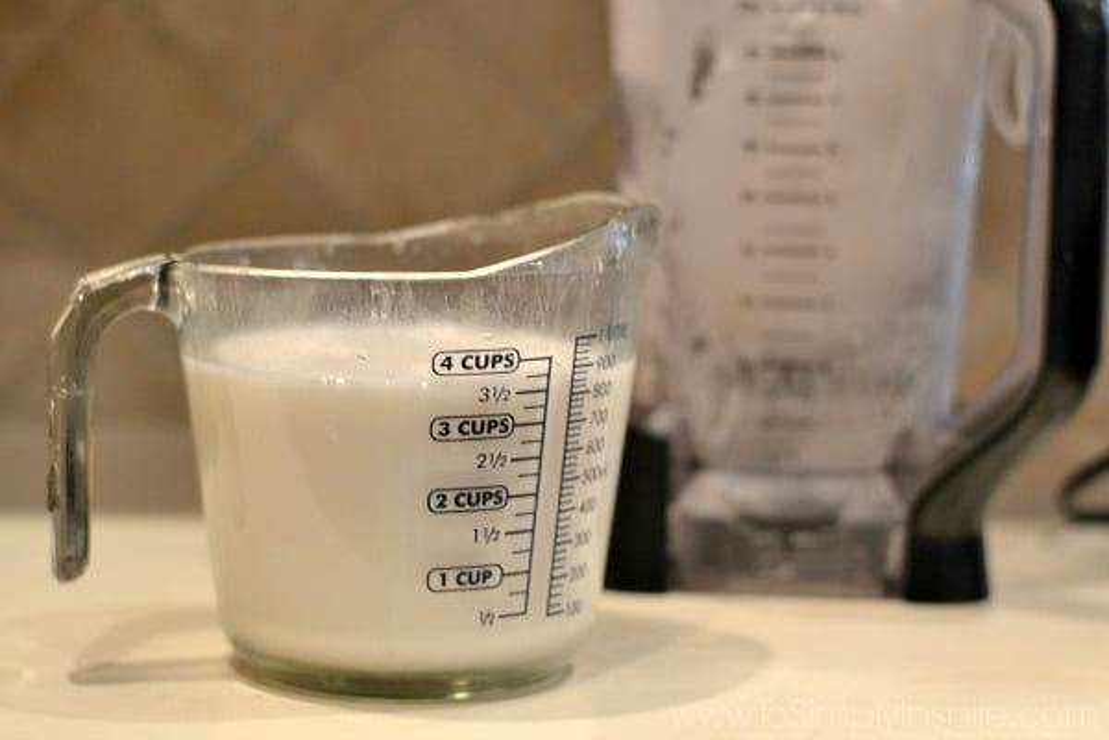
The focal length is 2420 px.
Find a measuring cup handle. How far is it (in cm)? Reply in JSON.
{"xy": [76, 393], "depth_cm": 73.3}
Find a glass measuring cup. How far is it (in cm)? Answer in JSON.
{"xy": [389, 439], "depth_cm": 69.9}
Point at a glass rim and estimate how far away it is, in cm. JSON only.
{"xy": [414, 235], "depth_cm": 83.0}
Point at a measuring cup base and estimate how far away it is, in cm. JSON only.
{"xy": [398, 683], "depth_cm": 72.5}
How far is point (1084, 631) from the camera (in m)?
0.833
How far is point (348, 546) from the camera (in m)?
0.708
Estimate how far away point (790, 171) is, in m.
0.858
